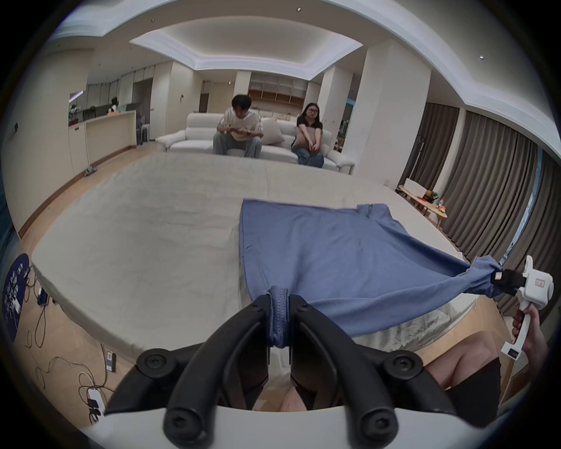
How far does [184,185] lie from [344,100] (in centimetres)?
401.7

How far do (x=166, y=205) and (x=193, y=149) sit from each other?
1.76 m

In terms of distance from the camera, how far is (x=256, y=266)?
0.31 metres

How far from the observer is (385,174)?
1.96m

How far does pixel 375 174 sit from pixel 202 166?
6.890 feet

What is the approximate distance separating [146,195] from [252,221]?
43.5 centimetres

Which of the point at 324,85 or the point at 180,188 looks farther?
the point at 324,85

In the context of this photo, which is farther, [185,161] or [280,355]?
[185,161]

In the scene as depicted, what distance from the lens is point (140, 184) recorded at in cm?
53.1

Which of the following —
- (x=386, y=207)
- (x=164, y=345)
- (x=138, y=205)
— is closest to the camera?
(x=164, y=345)

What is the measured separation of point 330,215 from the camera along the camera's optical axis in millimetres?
544

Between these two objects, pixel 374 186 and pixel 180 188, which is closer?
pixel 180 188

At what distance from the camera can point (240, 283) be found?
30.7 centimetres

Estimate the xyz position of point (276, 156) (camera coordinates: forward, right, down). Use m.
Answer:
(1.908, -0.048, -0.833)

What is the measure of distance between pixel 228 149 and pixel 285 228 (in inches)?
69.24

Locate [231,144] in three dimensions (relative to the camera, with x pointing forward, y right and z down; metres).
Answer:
(1.761, -0.586, -0.960)

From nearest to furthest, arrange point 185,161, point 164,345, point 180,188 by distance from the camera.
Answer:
point 164,345 < point 180,188 < point 185,161

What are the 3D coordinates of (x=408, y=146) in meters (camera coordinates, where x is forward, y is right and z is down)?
(1.692, 1.793, -1.106)

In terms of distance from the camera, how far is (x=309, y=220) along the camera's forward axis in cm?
49.5

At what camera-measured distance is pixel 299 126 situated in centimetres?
197.8

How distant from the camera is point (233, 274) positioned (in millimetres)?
322

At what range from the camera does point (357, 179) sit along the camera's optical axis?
113.6cm

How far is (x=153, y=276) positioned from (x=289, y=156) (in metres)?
1.95
